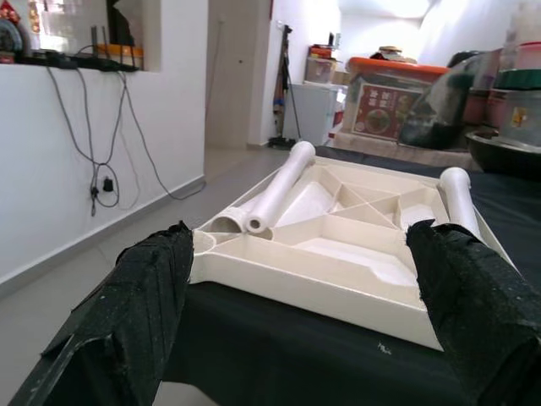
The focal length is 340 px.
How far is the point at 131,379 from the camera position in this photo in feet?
0.217

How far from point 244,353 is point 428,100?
4.022ft

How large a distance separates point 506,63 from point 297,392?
1496mm

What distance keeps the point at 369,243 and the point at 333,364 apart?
0.636 feet

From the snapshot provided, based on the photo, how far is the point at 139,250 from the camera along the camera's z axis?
84 millimetres

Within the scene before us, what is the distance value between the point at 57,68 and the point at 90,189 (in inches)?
21.92

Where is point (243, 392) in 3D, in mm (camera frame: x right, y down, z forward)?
(-23, 163, 290)

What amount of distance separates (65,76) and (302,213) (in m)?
1.347

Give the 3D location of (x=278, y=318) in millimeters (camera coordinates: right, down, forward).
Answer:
(8, 111, 321)

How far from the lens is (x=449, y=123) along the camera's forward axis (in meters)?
1.256

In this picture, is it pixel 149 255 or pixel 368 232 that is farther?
pixel 368 232

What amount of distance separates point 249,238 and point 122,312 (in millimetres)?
309

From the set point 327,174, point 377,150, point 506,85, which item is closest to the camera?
point 327,174

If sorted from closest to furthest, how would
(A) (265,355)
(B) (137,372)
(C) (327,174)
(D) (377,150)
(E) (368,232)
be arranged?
(B) (137,372) → (A) (265,355) → (E) (368,232) → (C) (327,174) → (D) (377,150)

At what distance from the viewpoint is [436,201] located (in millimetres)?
586

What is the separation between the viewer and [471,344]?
0.072 metres

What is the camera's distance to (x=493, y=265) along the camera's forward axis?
7.5 cm

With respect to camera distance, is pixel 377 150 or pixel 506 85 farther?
pixel 377 150

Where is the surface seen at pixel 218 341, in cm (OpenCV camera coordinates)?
(-4.4, 12.0, 29.3)

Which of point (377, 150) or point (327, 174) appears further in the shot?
point (377, 150)

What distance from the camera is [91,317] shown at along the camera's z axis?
63mm

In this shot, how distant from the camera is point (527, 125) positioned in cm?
93.7

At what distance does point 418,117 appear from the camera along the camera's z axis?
1.257 metres
